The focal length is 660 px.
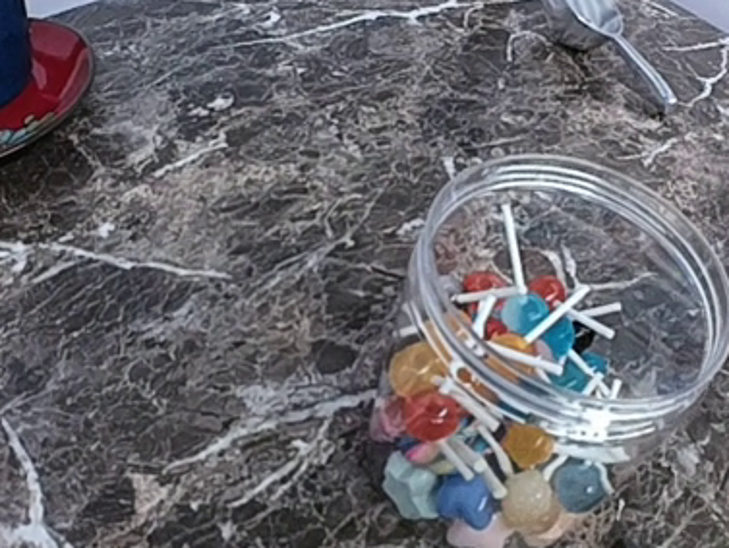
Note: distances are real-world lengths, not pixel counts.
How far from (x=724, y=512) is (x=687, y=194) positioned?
0.189m

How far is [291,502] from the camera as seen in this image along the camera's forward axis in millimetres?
208

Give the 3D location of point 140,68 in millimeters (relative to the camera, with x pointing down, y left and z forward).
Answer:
(-122, 133, 366)

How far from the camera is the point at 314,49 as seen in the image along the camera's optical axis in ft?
1.302

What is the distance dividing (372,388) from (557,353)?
70 millimetres

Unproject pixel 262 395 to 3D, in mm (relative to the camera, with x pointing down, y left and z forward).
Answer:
(44, 36, 233)

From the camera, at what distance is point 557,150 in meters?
0.356

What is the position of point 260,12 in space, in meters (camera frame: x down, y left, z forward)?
(-0.178, 0.070, 0.425)

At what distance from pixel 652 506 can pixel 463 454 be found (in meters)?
0.096

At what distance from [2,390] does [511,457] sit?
7.04 inches

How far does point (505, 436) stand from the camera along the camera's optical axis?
0.176 metres

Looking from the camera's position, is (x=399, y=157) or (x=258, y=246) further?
(x=399, y=157)

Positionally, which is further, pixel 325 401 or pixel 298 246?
pixel 298 246

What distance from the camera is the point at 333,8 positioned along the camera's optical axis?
441 millimetres

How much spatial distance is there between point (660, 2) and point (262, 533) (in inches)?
22.33

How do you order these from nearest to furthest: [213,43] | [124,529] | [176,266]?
[124,529] → [176,266] → [213,43]

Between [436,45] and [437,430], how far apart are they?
0.311 metres

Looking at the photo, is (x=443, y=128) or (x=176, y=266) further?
(x=443, y=128)

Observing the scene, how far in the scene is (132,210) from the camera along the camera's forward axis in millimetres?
287

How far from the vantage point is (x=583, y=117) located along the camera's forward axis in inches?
15.06

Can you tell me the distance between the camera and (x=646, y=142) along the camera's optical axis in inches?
14.69

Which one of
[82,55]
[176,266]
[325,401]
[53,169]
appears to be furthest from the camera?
[82,55]

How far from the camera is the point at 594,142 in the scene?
1.197 feet
